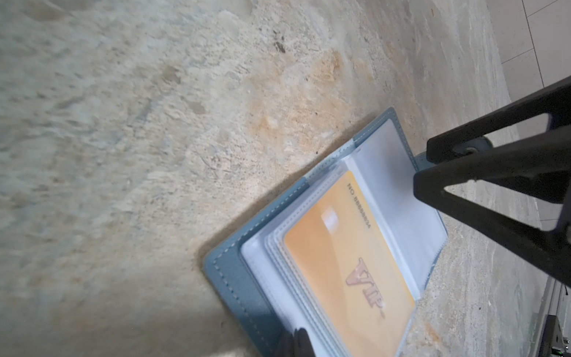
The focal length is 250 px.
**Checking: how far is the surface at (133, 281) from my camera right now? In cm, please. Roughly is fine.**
7 centimetres

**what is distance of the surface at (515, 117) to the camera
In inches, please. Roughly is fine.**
5 inches

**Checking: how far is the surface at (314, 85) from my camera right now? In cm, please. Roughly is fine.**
14 centimetres

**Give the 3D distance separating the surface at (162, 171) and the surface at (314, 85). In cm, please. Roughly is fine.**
9 centimetres

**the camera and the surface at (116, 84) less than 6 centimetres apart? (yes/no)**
no

